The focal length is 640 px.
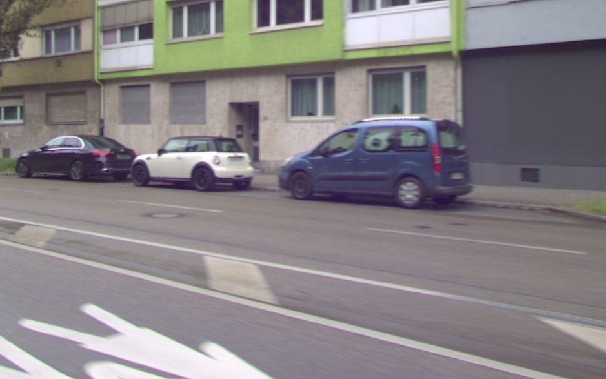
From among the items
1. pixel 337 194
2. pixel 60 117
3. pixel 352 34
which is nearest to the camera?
pixel 337 194

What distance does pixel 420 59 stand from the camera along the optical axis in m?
17.6

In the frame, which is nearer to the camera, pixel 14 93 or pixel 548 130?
pixel 548 130

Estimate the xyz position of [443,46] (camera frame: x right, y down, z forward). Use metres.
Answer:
(3.72, -3.67, 16.87)

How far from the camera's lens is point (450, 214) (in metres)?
12.5

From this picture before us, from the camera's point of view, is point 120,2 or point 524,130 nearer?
point 524,130

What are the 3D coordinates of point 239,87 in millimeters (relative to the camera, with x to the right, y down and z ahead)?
(-2160, -3346, 21534)

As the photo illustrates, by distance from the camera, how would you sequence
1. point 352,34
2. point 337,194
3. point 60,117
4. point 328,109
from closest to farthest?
point 337,194 < point 352,34 < point 328,109 < point 60,117

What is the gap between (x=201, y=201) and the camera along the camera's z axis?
14588 millimetres

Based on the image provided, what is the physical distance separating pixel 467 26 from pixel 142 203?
9.21m

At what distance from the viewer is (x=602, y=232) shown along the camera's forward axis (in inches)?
393

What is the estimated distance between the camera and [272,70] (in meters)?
20.5

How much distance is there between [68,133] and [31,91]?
11.5 feet

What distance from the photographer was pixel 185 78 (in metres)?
23.0

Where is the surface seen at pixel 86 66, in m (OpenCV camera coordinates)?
(-8.95, -4.89, 25.94)

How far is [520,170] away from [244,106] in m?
9.62

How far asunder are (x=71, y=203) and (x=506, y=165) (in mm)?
10436

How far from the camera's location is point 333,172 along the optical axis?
45.7 feet

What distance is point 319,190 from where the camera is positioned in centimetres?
1419

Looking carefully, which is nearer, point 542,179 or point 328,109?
point 542,179

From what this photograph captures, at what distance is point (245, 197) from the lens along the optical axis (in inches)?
641

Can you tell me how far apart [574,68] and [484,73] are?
2.15 m

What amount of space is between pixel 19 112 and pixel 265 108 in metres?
15.3
